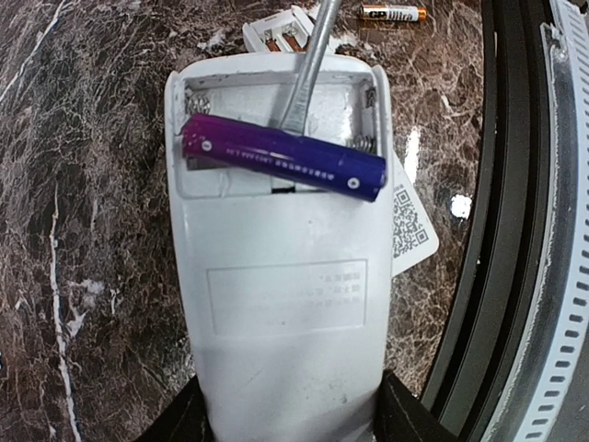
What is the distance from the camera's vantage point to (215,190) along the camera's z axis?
7.6 centimetres

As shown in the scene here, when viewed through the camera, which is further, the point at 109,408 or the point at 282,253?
the point at 109,408

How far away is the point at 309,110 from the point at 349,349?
6.5cm

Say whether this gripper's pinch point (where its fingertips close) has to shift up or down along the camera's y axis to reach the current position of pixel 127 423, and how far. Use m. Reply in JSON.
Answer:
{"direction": "down", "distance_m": 0.068}

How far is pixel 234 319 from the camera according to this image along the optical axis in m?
0.08

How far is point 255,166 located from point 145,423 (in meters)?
0.17

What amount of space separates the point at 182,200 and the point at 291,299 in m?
0.04

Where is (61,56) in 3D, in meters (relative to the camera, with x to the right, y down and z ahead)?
(-0.167, -0.122, 0.170)

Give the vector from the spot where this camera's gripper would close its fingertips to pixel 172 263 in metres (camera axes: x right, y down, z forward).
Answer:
(-0.061, -0.032, 0.063)

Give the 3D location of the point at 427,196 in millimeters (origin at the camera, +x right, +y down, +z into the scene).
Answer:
(75, -13, 156)

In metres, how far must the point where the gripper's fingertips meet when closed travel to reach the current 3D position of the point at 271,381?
0.02

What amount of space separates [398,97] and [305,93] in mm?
109

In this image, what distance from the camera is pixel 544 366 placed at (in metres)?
0.14

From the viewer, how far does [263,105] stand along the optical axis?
0.260 ft

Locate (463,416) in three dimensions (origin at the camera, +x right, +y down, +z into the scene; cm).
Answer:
(10.6, 11.6, 14.3)

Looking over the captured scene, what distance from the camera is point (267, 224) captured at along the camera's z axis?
0.08 meters

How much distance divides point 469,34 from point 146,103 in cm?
21.5

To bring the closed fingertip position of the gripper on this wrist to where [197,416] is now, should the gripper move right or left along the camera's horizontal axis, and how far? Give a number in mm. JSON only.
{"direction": "left", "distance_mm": 29}

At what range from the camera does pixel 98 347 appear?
0.15 m

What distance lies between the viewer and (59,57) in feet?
0.56

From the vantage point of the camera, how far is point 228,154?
2.82 inches

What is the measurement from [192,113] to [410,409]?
9.7 cm

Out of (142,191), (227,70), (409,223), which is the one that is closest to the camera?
(227,70)

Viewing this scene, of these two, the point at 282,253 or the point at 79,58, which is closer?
the point at 282,253

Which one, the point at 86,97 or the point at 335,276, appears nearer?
the point at 335,276

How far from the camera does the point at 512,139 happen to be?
0.16 meters

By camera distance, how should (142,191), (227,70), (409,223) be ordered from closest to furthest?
(227,70), (409,223), (142,191)
